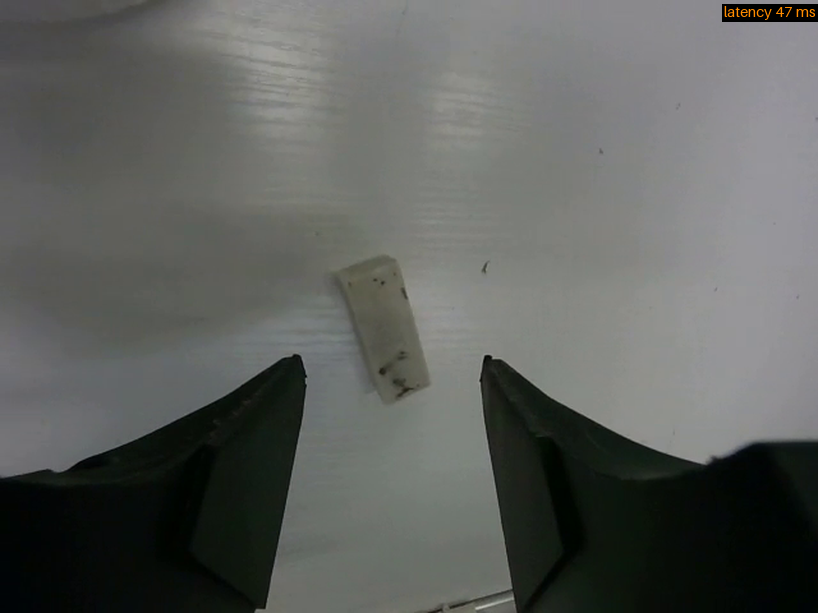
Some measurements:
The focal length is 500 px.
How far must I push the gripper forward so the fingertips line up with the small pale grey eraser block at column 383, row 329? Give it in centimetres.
3 centimeters

